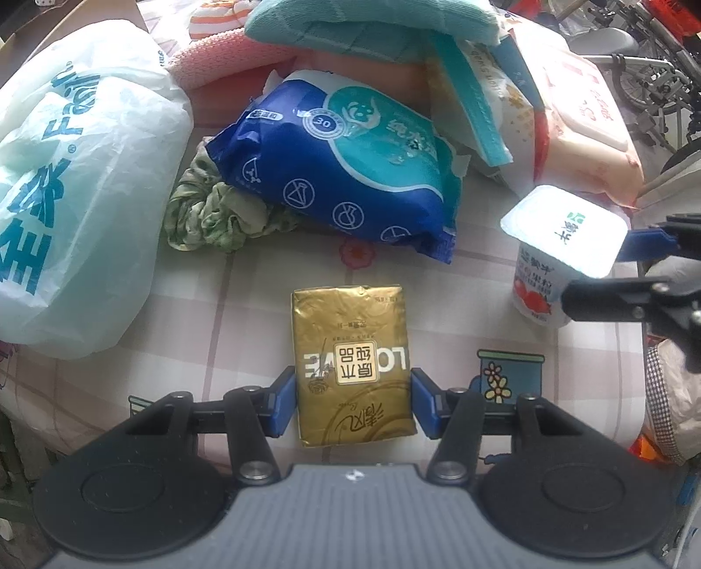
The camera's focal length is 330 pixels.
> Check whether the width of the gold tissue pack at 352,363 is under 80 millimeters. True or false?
True
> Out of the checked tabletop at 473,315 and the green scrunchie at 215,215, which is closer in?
The green scrunchie
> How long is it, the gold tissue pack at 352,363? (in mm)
Approximately 71 millimeters
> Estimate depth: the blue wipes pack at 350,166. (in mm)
Approximately 149 millimeters
